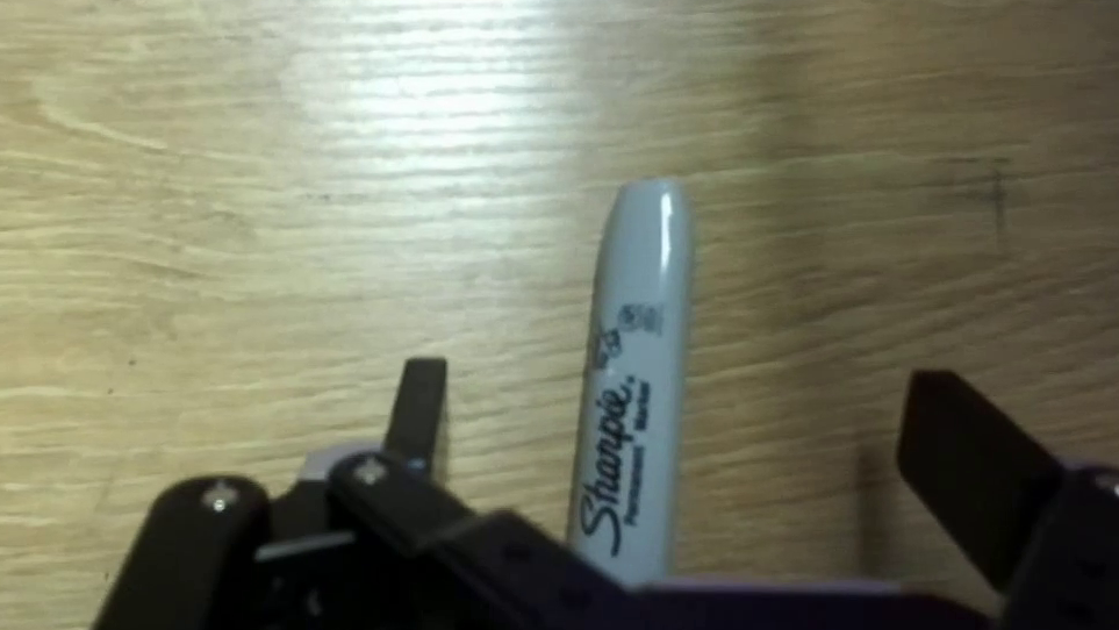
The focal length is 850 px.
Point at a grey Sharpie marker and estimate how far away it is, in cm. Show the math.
Location: (632, 384)
Edge pixels: (585, 378), (682, 384)
Apparent size = √((682 − 585)² + (384 − 378)²) = 97 px
Actual size ≈ 1.9 cm
Depth = focal length × actual size / apparent size = 850 × 1.9 / 97 = 16.6 cm
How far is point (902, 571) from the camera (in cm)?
17.7
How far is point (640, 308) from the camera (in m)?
0.164
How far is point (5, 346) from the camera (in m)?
0.167
